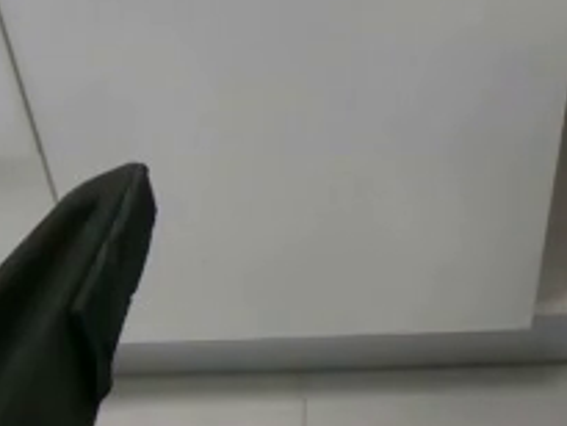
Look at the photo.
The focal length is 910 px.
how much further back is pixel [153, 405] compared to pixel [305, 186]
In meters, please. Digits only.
0.187
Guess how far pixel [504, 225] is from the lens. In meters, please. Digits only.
0.728
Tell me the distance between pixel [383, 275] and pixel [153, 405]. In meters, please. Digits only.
0.277
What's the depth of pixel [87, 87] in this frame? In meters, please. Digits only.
0.669
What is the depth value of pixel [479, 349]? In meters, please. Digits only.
0.889
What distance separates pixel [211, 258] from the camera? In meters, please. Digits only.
0.762
